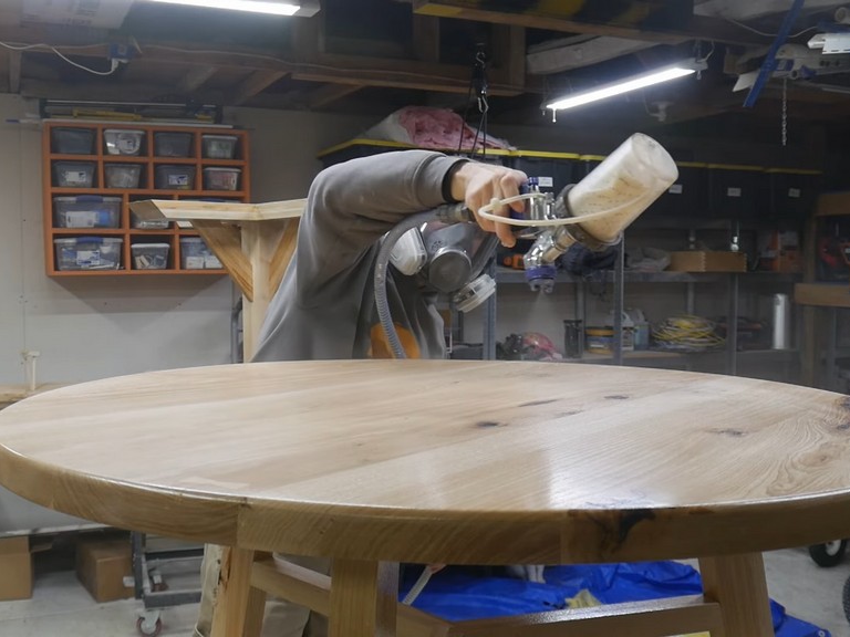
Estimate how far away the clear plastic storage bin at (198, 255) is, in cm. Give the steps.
Edge pixels: (181, 265), (221, 265)
Physical size ≈ 20.0 cm
Apparent size = 221 - 181 = 40 px
Focal length ≈ 820 px
Depth = focal length × physical size / apparent size = 820 × 20.0 / 40 = 410.0 cm
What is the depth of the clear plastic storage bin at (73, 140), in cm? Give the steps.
Edge pixels: (49, 140), (96, 142)
Physical size ≈ 22.0 cm
Apparent size = √((96 - 49)² + (142 - 140)²) = 47 px
Depth = focal length × physical size / apparent size = 820 × 22.0 / 47 = 383.8 cm
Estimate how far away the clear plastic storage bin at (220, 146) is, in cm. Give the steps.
Edge pixels: (202, 146), (238, 146)
Physical size ≈ 18.1 cm
Apparent size = 238 - 202 = 36 px
Depth = focal length × physical size / apparent size = 820 × 18.1 / 36 = 412.3 cm
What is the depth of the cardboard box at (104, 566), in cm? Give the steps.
Edge pixels: (104, 537), (104, 602)
Physical size ≈ 28.0 cm
Apparent size = 602 - 537 = 65 px
Depth = focal length × physical size / apparent size = 820 × 28.0 / 65 = 353.2 cm
